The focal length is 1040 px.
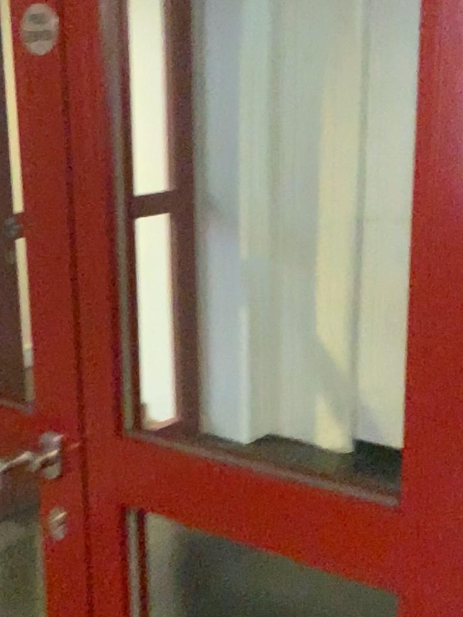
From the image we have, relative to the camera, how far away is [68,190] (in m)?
1.24

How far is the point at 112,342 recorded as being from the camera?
1.27m

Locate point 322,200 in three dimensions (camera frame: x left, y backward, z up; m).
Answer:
(-0.36, -4.20, 0.43)

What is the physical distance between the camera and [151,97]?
14.0 ft

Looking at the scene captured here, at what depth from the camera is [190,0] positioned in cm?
418

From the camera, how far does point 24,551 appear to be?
3.20 meters

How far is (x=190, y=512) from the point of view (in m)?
1.24

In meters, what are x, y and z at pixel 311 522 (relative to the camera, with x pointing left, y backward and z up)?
(-0.09, -1.12, -0.23)

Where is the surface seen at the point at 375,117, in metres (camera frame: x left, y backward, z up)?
(-0.54, -4.01, 0.72)

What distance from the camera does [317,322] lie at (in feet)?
14.2

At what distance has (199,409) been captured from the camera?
4605 mm

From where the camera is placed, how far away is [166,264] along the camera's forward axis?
4.40 metres
